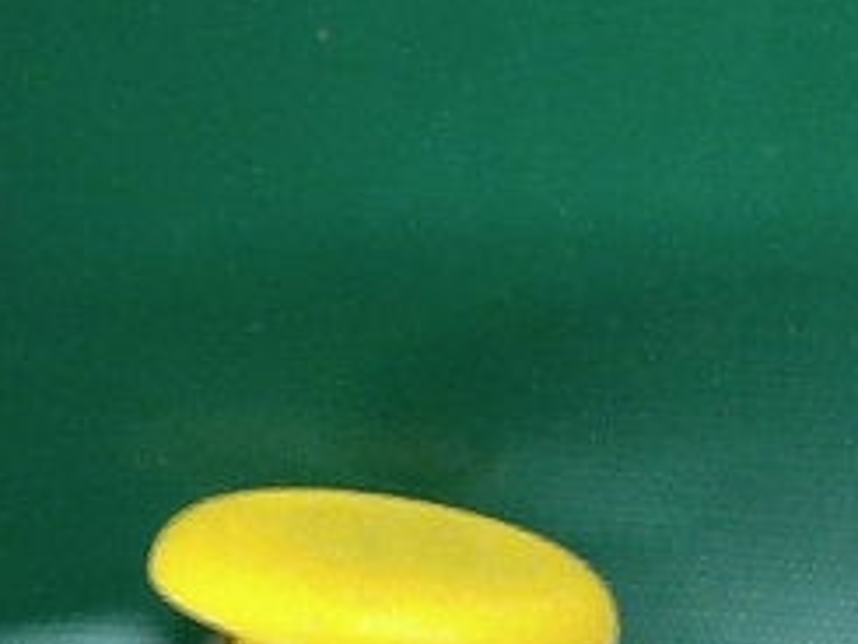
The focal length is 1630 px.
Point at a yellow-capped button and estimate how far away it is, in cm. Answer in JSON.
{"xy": [372, 603], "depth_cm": 13.3}
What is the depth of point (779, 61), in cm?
14.9
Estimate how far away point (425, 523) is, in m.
0.15
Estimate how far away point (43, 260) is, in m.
0.15
